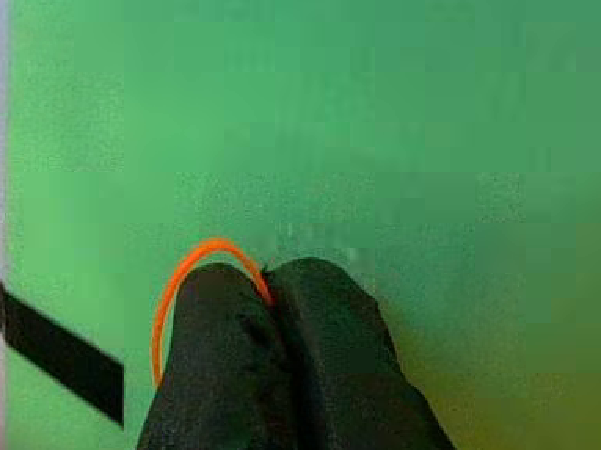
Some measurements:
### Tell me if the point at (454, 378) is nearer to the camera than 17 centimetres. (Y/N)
Y

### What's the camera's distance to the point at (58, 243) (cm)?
14.1 centimetres

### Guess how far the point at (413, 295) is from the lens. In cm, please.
9.1 centimetres

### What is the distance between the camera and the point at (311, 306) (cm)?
8.6 centimetres

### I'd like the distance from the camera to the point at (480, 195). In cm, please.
8.4 centimetres

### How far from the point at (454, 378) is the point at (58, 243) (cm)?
9.4 centimetres

